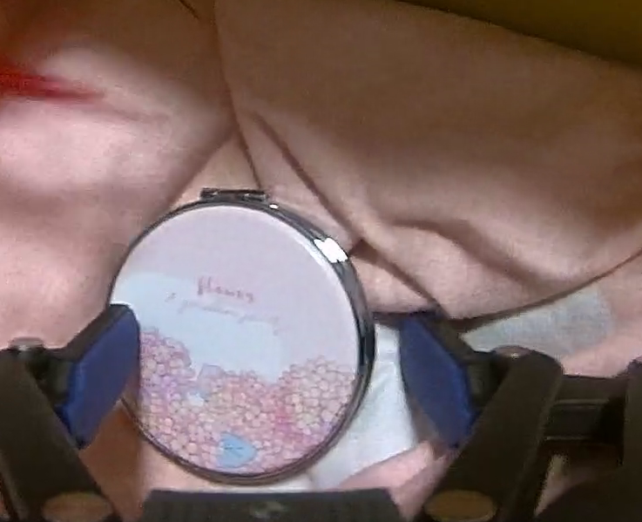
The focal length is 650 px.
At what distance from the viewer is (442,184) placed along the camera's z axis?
13.8 centimetres

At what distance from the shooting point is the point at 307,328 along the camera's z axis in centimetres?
13.7

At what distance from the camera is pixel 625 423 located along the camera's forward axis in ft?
0.24

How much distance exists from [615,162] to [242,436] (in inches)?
3.90

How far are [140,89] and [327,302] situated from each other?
2.88 inches

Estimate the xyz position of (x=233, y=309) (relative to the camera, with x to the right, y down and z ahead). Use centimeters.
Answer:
(-1.8, 1.0, 13.7)

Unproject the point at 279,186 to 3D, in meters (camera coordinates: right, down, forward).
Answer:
(-0.010, -0.017, 0.149)

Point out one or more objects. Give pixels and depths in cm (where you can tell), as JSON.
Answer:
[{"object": "bed", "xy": [586, 138], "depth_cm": 13.1}, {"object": "round mirror", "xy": [250, 337]}]

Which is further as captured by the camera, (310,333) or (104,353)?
(310,333)

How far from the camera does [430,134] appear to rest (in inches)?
5.56

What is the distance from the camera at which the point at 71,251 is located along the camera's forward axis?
0.519ft

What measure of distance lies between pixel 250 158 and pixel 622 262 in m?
0.09

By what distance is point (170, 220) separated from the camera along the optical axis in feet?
0.46

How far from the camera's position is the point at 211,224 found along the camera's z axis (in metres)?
0.14

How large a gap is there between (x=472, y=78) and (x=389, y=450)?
8.4 cm

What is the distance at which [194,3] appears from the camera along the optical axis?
0.16 meters

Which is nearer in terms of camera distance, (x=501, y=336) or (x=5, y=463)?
(x=5, y=463)

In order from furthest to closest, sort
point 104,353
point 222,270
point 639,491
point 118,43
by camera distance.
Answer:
point 118,43 > point 222,270 > point 104,353 > point 639,491
